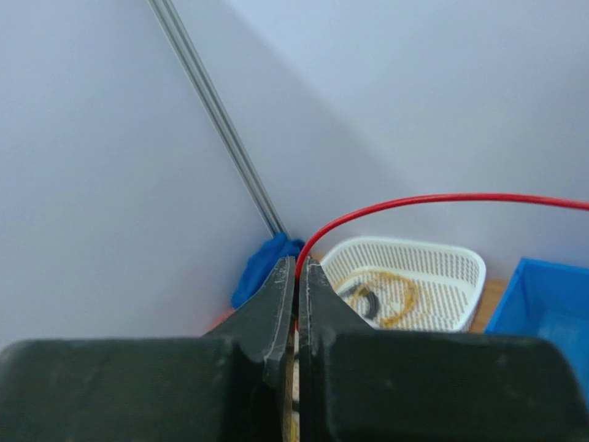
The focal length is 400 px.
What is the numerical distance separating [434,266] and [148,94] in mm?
713

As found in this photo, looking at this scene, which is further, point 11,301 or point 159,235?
point 159,235

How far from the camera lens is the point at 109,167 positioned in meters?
0.788

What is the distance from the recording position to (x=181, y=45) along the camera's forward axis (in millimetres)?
861

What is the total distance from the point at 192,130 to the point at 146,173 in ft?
0.511

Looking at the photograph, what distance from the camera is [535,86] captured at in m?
0.543

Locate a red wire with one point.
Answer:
(480,197)

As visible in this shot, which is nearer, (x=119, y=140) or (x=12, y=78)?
(x=12, y=78)

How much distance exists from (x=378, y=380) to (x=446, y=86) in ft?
2.176

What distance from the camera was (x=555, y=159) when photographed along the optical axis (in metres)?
0.588

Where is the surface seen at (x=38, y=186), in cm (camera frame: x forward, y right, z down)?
(69.9, -45.6, -6.1)

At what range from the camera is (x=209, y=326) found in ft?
3.199

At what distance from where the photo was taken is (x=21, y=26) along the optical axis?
0.667m

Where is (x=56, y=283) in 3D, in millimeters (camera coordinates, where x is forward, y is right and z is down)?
(728, -440, 115)

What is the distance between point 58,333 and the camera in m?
0.733

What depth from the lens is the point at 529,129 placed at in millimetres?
583

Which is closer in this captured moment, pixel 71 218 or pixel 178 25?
pixel 71 218

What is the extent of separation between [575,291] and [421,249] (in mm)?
287
